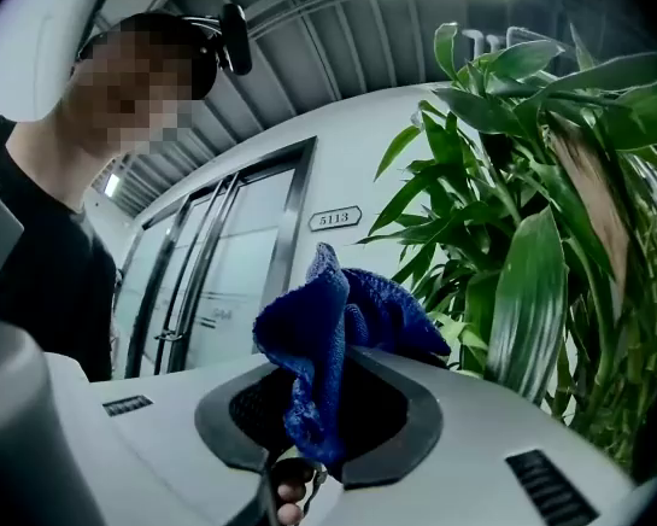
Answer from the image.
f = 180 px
How far from the camera would you say the door number plate located at 335,220 is? Give it in centimeters. Leave out the unit.
84.1

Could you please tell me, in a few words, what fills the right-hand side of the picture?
A leafy green plant

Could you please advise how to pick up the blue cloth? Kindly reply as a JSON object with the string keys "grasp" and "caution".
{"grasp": "Pinch a raised fold of the cloth and lift it gently", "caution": "Keep it from snagging on the edges of the dark opening beneath it"}

Nearer to camera: the spot at pixel 377,141, or the spot at pixel 193,208?
spot at pixel 377,141

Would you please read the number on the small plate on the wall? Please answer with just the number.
5113

From this vantage point, how far off is the spot at pixel 250,264? Give it in centimeters. Leave out the unit.
103.0

